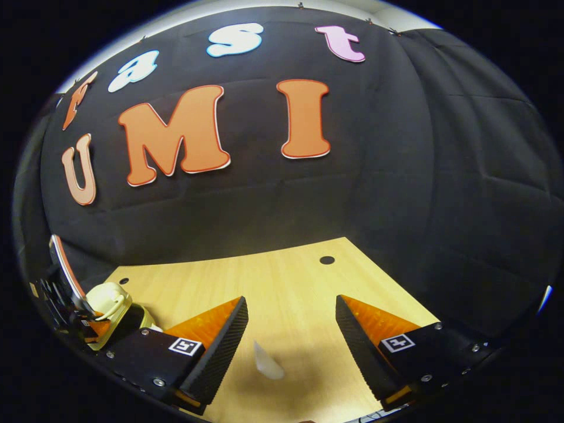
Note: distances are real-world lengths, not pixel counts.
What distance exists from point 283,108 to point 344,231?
22.97 inches

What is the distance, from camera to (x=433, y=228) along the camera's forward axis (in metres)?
0.539

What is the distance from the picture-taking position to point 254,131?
50.6 cm

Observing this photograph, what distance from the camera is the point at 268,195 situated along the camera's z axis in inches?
24.08

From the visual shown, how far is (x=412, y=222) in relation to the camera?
0.596m

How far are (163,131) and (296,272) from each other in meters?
0.655

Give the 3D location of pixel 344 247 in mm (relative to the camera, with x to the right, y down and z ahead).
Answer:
(246, 158, 703)

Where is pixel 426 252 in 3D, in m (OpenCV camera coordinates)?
(0.570, 0.178, 0.572)

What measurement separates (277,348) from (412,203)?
0.674 metres

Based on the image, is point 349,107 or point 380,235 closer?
point 349,107

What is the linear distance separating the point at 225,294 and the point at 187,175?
0.429m

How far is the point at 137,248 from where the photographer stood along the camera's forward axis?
58.9cm

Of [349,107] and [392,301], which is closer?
[392,301]

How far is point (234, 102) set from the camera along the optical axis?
45.1 centimetres

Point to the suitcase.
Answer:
(111,302)

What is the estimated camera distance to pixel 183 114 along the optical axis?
424 millimetres

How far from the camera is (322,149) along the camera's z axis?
1.894 feet

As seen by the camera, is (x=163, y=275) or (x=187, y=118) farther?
(x=163, y=275)
